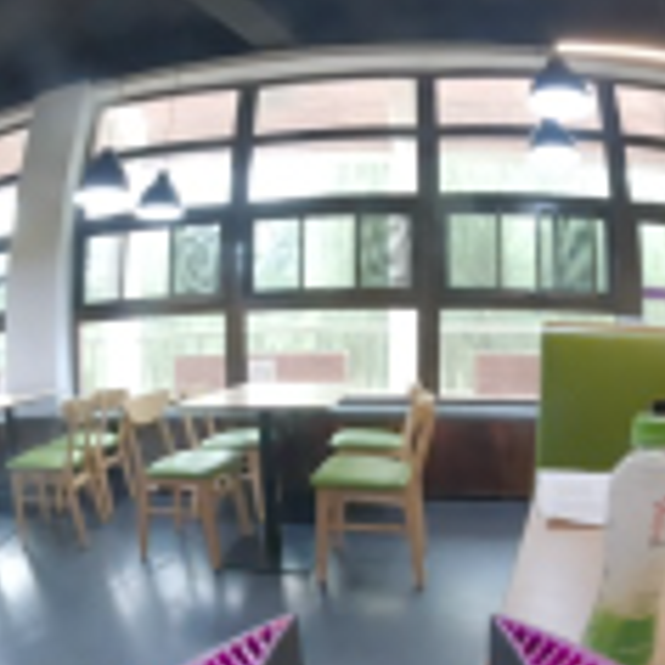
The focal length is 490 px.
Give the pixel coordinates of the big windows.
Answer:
(335, 245)

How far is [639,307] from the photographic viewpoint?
3.02 m

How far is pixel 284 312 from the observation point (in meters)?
3.60

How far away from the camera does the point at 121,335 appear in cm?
368.5

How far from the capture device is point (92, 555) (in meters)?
2.25

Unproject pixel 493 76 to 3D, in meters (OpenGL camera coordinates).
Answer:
(1.142, 2.080, -3.347)

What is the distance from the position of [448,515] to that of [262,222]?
95.47 inches

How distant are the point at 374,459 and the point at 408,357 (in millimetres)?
1282

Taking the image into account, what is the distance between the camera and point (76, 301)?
3597mm

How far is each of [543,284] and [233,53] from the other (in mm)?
2914

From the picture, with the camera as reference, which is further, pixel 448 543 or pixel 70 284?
pixel 70 284

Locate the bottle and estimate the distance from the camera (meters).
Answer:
(645, 560), 0.249 meters

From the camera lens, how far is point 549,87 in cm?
189.3

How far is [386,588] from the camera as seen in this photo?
190.1 cm

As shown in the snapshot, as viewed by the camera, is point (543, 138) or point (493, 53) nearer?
point (543, 138)

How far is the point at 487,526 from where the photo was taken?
8.372ft

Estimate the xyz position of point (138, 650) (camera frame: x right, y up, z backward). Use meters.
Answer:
(-0.764, -1.097, -1.422)

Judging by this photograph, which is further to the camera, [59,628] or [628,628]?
[59,628]

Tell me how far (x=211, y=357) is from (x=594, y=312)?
109.49 inches
